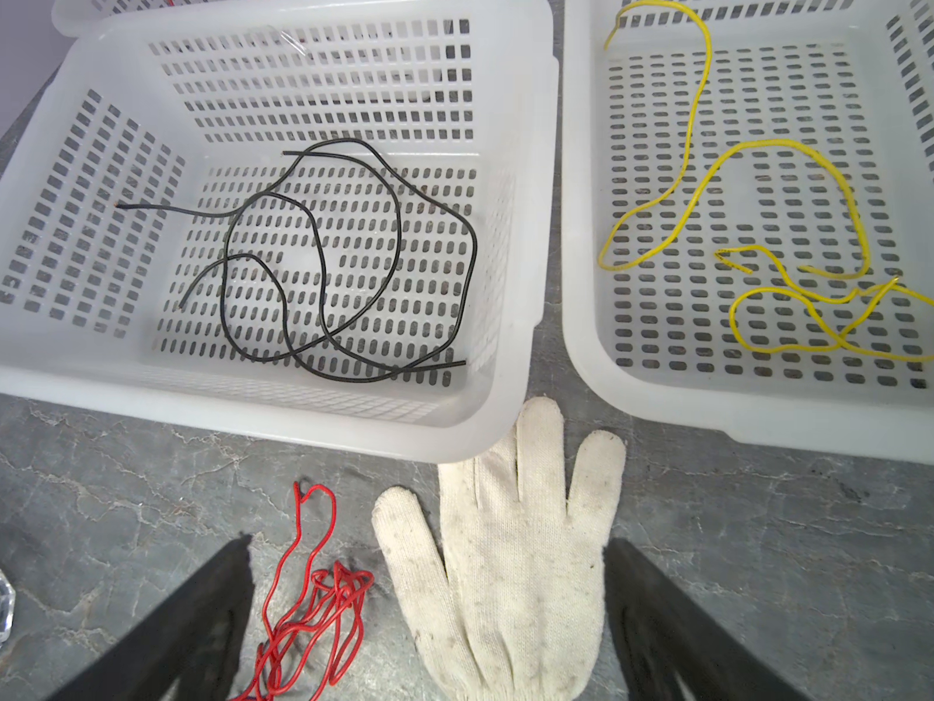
1. Seen from the camera, would moving leftward make the gripper's sideways miss of the white glove worse?
yes
2. Which half of the photo, right or left, would you crop off to get rid of the part of the white basket seen at (181, 98)?
left
